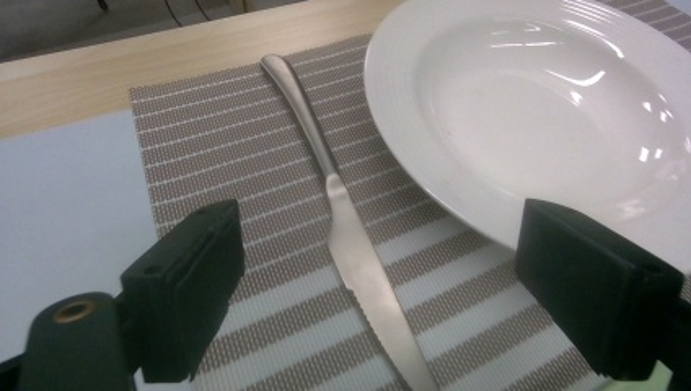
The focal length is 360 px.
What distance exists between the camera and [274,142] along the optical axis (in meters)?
0.204

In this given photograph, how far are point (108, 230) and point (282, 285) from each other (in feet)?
0.294

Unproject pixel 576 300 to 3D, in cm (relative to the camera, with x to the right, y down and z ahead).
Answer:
(4.9, 2.2, 7.5)

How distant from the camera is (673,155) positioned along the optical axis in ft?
0.632

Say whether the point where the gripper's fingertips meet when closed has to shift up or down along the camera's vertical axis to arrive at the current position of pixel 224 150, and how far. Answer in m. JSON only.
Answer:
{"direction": "up", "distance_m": 0.033}

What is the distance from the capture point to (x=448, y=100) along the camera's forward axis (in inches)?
8.62

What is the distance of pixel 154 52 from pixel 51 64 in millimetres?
68

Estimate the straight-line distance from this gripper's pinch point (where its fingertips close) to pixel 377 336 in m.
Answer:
0.067

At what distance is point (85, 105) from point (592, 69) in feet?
1.093

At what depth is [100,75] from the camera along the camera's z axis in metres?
0.245

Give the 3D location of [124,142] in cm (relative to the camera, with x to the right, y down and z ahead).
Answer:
(-12.3, -3.0, 19.6)

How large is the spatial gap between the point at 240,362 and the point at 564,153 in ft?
0.679

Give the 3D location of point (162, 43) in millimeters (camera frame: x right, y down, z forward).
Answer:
(-140, -117, 268)

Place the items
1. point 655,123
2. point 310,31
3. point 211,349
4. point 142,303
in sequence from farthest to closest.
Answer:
1. point 310,31
2. point 655,123
3. point 211,349
4. point 142,303

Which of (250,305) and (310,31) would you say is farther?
(310,31)

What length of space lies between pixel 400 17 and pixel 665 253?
183mm

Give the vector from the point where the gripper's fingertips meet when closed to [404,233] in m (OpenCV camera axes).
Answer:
(0.021, 0.012, 0.067)

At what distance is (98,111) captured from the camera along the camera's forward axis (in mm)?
225

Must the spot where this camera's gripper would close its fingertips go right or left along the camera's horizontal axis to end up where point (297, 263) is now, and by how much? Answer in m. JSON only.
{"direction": "left", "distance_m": 0.032}

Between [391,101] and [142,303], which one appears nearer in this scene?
[142,303]

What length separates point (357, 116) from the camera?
8.63 inches

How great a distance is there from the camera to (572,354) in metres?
0.157

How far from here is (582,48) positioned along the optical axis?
238 millimetres

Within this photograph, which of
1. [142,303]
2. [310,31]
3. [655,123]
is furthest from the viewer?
[310,31]

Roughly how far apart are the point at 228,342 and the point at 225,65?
192 mm

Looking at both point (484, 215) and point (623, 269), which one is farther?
point (484, 215)

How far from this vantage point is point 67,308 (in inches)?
2.42
